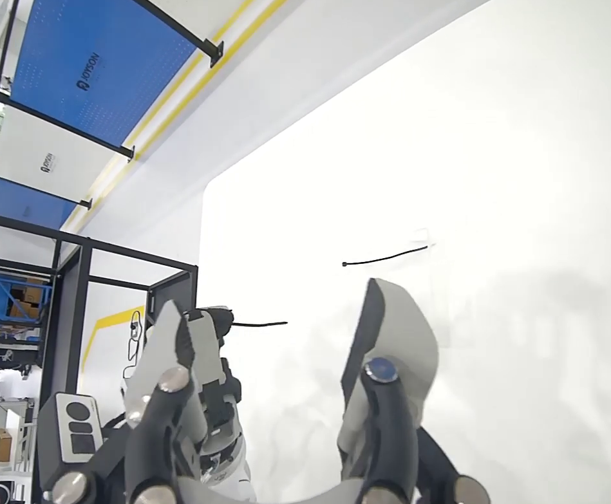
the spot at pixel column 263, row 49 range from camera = 2.06 metres
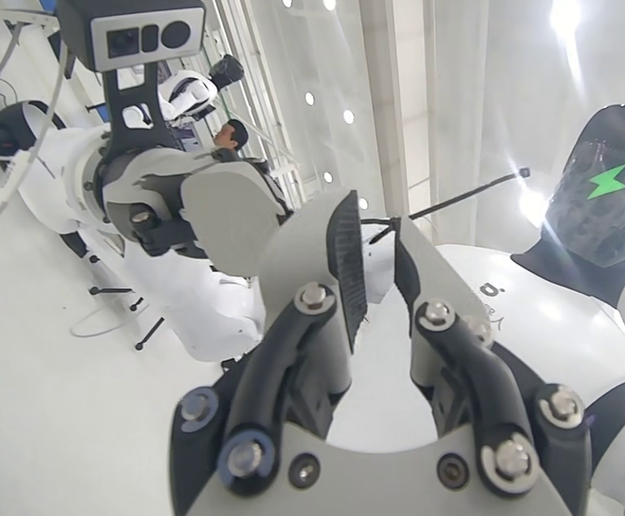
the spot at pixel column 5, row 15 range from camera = 2.68 metres
